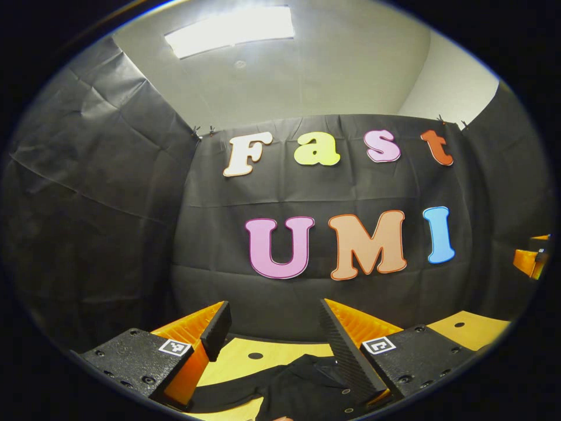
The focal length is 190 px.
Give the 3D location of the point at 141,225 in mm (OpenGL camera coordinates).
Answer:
(-578, -69, -613)

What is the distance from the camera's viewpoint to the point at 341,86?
109.8 centimetres

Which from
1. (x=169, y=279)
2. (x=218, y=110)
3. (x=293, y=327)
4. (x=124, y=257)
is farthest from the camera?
(x=218, y=110)

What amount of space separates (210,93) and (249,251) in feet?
4.587

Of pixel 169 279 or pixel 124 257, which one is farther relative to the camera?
pixel 169 279

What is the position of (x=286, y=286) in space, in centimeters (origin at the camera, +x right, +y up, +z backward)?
(2.4, -34.3, -68.3)

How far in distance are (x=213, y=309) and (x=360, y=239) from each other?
66.4 cm

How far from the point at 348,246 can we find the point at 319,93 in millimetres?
1336

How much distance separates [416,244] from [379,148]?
0.545 metres

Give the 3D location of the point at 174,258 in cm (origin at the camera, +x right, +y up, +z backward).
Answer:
(-55.8, -28.5, -83.3)

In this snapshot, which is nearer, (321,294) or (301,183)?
(321,294)

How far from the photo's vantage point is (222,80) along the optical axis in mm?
1031

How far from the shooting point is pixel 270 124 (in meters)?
1.043

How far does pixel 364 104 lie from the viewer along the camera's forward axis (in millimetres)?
1246

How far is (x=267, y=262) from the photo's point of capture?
2.411 ft

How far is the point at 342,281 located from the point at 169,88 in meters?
1.916

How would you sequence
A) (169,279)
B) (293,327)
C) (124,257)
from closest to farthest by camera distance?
(124,257) → (293,327) → (169,279)

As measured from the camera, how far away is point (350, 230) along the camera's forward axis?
2.279 ft

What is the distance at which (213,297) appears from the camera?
2.353 ft

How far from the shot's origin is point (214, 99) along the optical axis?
120.1cm

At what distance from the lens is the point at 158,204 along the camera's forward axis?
2.423 ft

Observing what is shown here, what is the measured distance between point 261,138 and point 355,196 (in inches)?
25.80

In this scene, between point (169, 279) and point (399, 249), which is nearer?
point (399, 249)
